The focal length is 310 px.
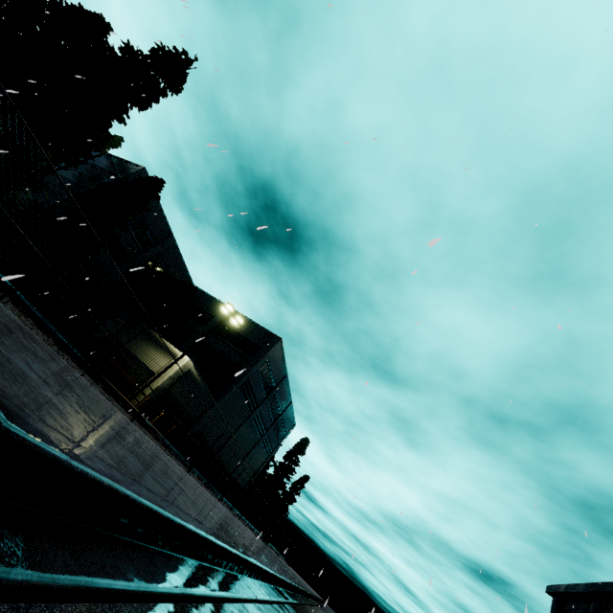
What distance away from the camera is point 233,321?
26.3 meters

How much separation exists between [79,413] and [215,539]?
6.29 feet

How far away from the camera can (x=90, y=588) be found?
50.3 inches

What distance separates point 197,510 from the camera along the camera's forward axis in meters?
4.31

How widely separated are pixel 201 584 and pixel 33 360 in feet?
8.58

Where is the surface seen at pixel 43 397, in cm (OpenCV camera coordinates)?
(-182, 63, 212)

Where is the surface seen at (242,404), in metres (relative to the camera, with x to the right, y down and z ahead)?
(-7.31, 11.26, 35.16)

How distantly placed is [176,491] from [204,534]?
1397 millimetres

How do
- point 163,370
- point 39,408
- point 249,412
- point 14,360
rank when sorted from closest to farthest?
1. point 39,408
2. point 14,360
3. point 163,370
4. point 249,412

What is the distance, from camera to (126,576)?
1578 millimetres

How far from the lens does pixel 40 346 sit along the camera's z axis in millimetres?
4859

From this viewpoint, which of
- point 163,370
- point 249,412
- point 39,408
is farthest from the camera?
point 249,412

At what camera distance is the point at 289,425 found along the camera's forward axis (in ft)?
169

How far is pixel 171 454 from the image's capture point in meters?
13.3

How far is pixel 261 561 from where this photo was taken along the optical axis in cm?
589

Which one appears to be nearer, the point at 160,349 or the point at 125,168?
the point at 160,349

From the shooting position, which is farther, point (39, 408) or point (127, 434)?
point (127, 434)

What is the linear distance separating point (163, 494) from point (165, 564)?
0.88 meters

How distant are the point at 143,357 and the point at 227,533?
23011mm

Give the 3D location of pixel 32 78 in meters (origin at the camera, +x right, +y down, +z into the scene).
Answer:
(-11.65, -9.70, 13.02)

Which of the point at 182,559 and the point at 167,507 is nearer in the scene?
the point at 167,507

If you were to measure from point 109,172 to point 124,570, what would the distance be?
37879mm

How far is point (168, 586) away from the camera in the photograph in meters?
1.91
